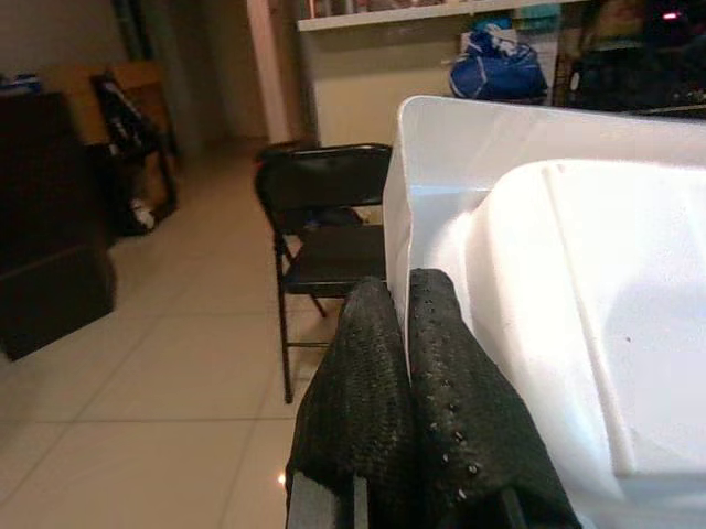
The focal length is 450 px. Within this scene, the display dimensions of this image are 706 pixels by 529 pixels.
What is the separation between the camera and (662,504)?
86 millimetres

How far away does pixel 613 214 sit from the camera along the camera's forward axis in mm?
117

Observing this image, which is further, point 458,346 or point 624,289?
point 624,289

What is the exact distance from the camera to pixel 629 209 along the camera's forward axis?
4.65 inches

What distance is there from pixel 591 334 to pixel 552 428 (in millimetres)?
23

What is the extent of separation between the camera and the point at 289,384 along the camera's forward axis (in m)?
1.16

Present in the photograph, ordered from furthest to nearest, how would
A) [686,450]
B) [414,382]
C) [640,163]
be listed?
1. [640,163]
2. [686,450]
3. [414,382]

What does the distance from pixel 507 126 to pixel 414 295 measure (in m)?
0.07

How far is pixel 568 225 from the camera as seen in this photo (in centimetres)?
11.4

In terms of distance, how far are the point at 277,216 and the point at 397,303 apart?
39.77 inches

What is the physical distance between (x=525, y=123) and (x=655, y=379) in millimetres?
74

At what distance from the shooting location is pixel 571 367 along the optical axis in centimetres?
9.5

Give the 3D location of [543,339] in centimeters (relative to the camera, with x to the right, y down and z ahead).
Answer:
(4.1, 1.7, 9.8)

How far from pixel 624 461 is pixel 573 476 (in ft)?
0.03

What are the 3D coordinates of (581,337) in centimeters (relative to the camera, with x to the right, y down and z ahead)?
(4.9, 1.7, 9.9)

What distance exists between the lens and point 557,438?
0.296ft

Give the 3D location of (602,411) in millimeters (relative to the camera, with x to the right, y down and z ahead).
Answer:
(50, 30, 91)

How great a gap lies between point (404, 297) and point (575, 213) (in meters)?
0.06

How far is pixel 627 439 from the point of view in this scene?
0.09 metres

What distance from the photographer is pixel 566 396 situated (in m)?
0.09

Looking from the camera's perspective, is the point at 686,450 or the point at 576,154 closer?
the point at 686,450

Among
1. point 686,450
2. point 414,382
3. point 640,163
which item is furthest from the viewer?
point 640,163

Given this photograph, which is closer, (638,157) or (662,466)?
(662,466)
